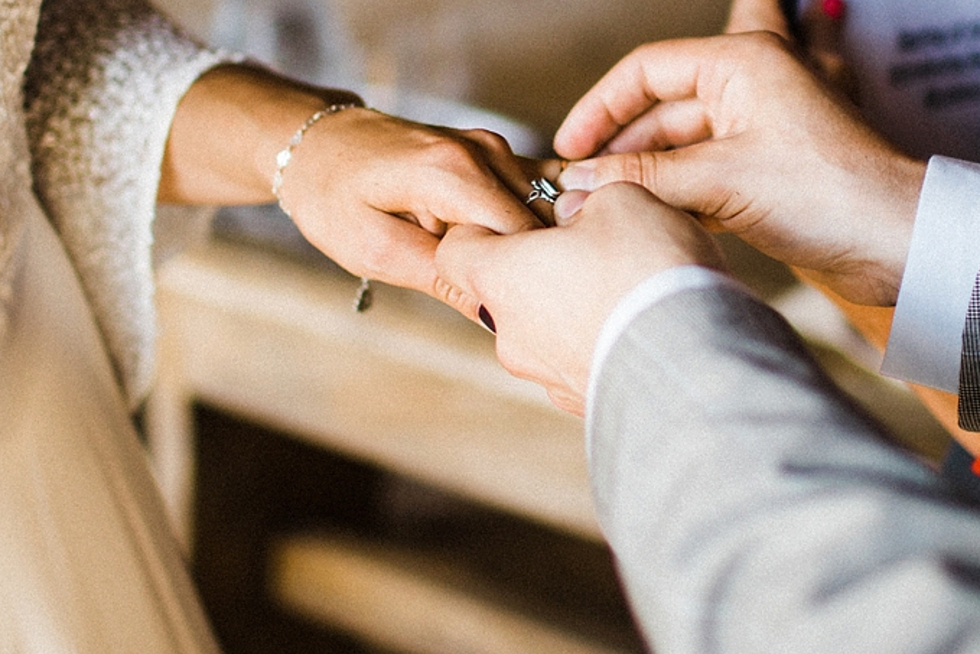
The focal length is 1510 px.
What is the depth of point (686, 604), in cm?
44.6
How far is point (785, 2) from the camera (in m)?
0.741
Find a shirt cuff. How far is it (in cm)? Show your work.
Location: (941, 273)
Edge pixels: (915, 381), (967, 163)
Size in the image = √((967 - 915)² + (381 - 163)²) = 224 px
Actual size ≈ 9.4 cm
Distance from the camera = focal length · actual size / size in the image = 1510 · 9.4 / 224 = 63.4 cm
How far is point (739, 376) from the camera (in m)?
0.458
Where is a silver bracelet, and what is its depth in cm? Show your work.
Location: (298, 142)
Edge pixels: (269, 191), (335, 103)
Size in the image = √((335 - 269)² + (191 - 103)²) = 110 px
Actual size ≈ 5.1 cm
Distance from the camera = focal length · actual size / size in the image = 1510 · 5.1 / 110 = 70.0 cm
